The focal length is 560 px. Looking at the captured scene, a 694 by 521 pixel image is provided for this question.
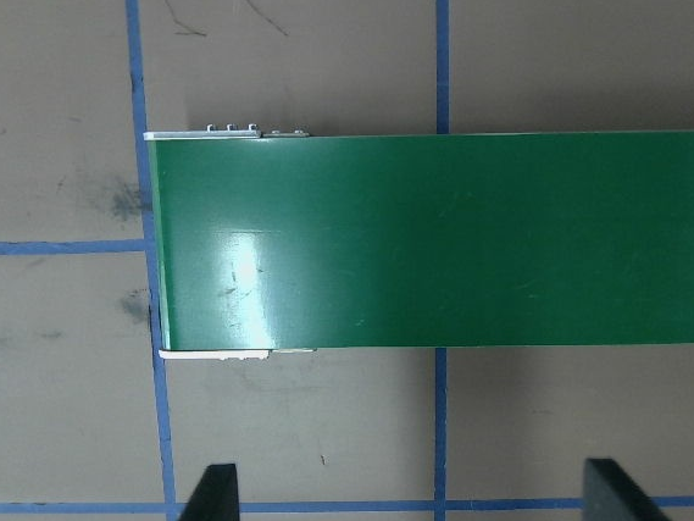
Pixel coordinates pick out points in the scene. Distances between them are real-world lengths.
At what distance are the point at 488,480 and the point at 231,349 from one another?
25.9 cm

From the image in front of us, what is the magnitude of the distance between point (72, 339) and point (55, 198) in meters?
0.121

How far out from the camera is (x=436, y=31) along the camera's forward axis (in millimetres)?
442

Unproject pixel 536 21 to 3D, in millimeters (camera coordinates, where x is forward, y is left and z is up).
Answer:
(438, -147, 187)

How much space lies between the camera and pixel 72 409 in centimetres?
49.9

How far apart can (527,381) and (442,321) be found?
12.9 centimetres

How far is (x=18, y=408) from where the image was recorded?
1.643ft

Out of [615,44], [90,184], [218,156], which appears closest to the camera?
[218,156]

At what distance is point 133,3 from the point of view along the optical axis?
1.471 feet

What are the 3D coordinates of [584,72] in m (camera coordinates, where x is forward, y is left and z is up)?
(0.442, -0.188, 0.148)

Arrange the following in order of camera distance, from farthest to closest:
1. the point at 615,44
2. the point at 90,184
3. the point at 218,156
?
the point at 90,184 > the point at 615,44 > the point at 218,156

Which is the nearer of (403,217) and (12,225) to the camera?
(403,217)

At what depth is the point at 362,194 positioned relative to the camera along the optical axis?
1.302 ft

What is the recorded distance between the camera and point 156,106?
0.459 metres

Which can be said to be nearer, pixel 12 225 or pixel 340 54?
pixel 340 54

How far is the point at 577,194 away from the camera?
1.282 ft

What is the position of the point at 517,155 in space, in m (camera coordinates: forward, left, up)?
(0.389, -0.118, 0.073)

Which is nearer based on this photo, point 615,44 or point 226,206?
point 226,206

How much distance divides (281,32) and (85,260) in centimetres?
24.7

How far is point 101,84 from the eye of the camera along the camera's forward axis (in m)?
0.458

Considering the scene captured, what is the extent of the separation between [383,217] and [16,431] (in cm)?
38.1

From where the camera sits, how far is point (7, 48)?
1.500 ft

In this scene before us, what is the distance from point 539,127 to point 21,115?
0.418 m
